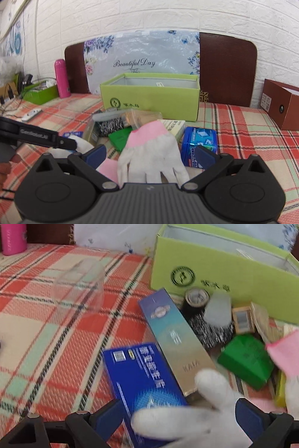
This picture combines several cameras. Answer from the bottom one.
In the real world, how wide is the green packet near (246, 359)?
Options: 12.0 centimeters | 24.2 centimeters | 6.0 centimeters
6.0 centimeters

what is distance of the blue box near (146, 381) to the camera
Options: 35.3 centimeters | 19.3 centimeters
19.3 centimeters

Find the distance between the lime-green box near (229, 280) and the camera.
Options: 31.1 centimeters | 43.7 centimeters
31.1 centimeters

